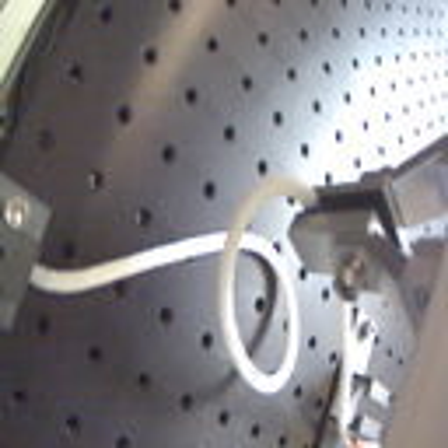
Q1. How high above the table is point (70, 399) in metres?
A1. 0.000 m.

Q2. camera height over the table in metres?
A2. 0.148 m.

